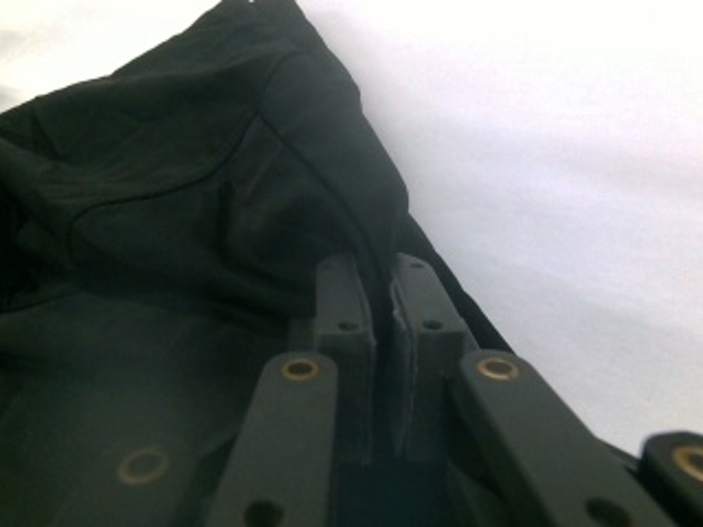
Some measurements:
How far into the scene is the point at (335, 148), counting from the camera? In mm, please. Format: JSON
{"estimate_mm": 156}
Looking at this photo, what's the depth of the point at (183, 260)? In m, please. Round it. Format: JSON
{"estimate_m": 0.16}
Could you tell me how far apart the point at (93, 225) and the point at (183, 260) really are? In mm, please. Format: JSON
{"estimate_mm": 35}
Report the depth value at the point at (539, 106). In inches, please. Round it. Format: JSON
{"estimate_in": 7}
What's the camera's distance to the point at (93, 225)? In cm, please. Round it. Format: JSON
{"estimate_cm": 16}
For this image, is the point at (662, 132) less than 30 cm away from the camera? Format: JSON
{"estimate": true}
